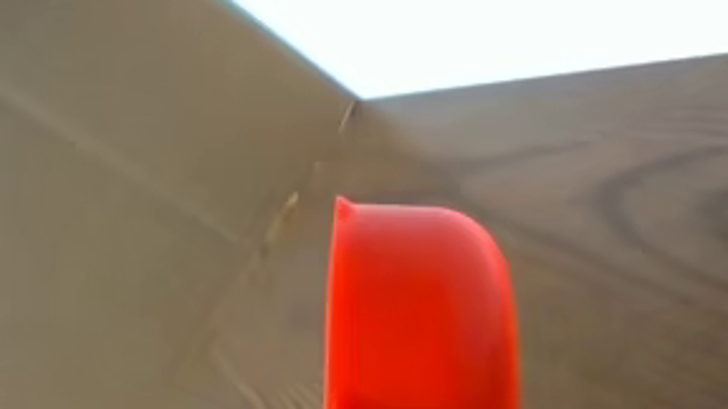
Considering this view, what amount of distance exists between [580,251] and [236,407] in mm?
406

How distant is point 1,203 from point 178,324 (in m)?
0.236

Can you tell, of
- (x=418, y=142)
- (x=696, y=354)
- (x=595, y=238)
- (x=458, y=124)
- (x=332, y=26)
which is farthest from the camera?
(x=332, y=26)

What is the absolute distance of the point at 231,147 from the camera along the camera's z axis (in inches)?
37.19

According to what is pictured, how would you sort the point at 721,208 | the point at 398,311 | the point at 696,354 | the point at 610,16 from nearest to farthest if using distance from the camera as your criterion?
the point at 398,311, the point at 696,354, the point at 721,208, the point at 610,16

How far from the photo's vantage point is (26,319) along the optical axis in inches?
34.14

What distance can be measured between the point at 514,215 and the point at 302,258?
0.326m

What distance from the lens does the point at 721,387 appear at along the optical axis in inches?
14.32

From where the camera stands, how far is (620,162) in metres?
0.519

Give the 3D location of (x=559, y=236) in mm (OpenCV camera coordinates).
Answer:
(122, 21, 523)

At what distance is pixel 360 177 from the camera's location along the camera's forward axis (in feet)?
2.805

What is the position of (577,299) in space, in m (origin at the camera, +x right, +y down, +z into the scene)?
(0.121, 0.055, 0.475)

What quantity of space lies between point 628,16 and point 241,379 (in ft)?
1.597

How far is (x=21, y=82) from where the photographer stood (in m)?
0.853

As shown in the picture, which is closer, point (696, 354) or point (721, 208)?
point (696, 354)

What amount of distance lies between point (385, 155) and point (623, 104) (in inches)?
12.53

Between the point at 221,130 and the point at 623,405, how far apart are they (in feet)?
2.089

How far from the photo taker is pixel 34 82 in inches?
33.77

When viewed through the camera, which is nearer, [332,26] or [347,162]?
[332,26]

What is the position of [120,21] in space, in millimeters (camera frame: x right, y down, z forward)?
(-265, -197, 889)

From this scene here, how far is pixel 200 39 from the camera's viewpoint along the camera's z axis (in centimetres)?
92.3

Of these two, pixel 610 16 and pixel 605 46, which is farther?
pixel 605 46

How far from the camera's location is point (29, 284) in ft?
2.842
